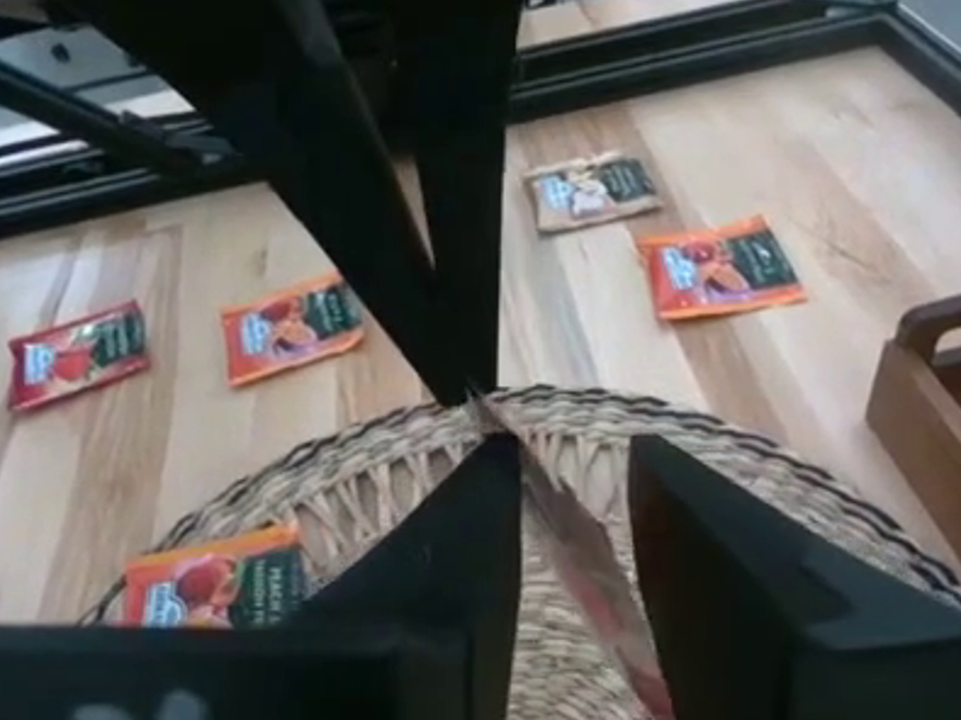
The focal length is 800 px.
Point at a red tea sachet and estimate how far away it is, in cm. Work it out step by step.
Pixel: (76, 356)
Opposite edges: (12, 377), (144, 335)
Size in pixels = √((144 − 12)² + (377 − 335)²) = 139 px
True size ≈ 7.4 cm
Depth = focal length × true size / size in pixels = 800 × 7.4 / 139 = 42.6 cm
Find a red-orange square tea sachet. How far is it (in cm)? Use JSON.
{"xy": [293, 329], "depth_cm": 43.6}
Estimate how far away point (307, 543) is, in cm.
33.7
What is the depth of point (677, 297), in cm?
40.7
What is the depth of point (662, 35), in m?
0.58
